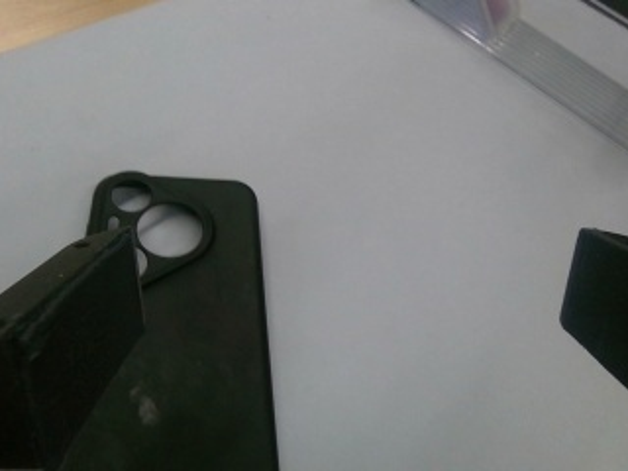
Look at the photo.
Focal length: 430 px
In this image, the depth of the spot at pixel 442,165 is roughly 282 mm.
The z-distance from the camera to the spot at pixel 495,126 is 319 mm.
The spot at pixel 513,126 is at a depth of 324 mm.
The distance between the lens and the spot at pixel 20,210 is 193 mm.
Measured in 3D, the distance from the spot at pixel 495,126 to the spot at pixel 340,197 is 152 mm.
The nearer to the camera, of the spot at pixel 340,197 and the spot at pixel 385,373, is the spot at pixel 385,373.
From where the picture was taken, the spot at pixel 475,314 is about 228 mm away.
